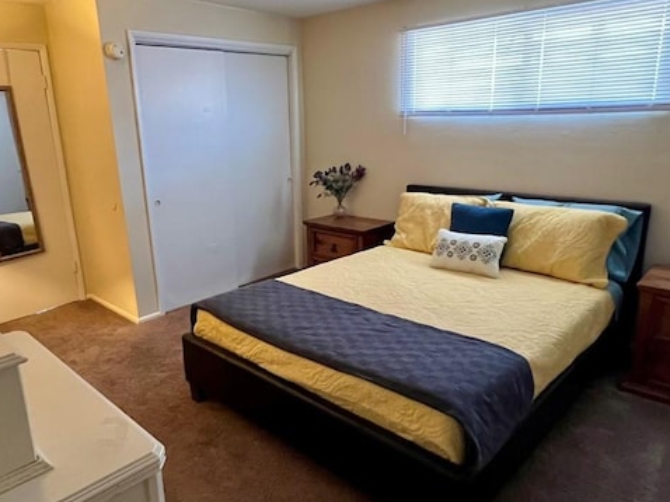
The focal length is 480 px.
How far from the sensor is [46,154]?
3.51 m

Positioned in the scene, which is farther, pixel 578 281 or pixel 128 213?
pixel 128 213

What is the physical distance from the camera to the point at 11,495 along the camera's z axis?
34.9 inches

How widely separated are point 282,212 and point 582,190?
247 cm

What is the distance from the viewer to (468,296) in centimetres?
253

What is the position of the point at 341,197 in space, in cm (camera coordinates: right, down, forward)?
(4, -46, 410)

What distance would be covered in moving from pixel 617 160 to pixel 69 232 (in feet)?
12.9

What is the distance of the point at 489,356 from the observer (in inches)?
74.1

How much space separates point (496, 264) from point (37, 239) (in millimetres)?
3344

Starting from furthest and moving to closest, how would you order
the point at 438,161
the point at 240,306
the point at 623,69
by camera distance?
1. the point at 438,161
2. the point at 623,69
3. the point at 240,306

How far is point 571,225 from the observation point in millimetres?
2787

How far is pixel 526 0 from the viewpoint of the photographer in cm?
308

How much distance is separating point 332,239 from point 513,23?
6.37ft

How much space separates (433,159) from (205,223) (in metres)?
1.88

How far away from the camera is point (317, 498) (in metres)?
1.90

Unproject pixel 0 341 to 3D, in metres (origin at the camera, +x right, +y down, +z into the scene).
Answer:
(-0.65, 0.18, 0.88)

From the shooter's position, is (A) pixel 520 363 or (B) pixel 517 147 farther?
(B) pixel 517 147

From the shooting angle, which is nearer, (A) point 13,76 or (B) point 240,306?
(B) point 240,306

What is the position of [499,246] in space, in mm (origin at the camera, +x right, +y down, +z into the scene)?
(947, -30, 2865)

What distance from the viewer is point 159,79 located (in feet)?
10.9

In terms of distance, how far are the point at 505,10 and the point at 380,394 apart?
8.74 feet

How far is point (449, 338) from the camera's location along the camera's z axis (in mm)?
2040

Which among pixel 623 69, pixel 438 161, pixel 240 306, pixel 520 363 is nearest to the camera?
pixel 520 363
